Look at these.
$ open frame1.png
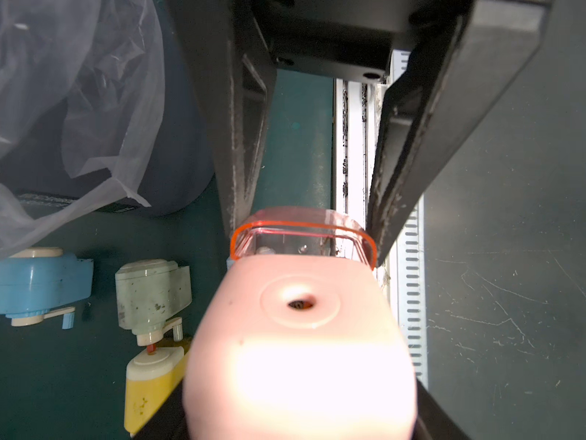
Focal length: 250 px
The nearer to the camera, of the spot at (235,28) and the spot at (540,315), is the spot at (235,28).
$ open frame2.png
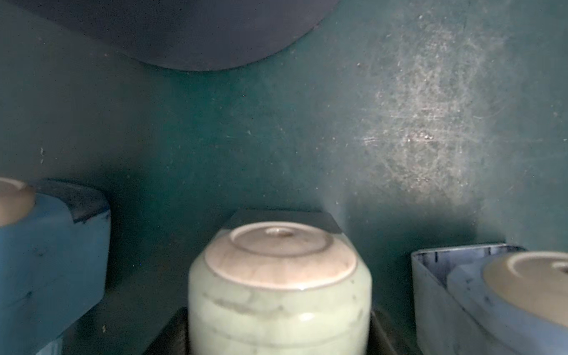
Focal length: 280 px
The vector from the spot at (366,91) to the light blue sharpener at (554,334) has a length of 4.4 in.
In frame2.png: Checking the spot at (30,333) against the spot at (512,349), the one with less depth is the spot at (512,349).
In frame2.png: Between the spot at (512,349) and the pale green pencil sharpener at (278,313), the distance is 2.8 in.
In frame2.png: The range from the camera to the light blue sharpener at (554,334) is 3.0 in.
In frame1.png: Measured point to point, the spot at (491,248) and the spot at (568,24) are 14.5 in apart.
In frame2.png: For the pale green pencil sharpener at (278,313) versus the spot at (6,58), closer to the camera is the pale green pencil sharpener at (278,313).
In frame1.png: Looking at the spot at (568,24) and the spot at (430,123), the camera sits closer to the spot at (430,123).
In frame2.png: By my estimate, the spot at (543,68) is 5.7 in from the camera.
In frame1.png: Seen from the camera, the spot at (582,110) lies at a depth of 14.5 in.
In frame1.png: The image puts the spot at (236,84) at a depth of 2.7 in.
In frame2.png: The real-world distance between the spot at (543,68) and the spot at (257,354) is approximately 7.2 in.
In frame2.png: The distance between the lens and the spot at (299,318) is 2.6 in.
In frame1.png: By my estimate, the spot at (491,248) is 13.9 in from the camera.
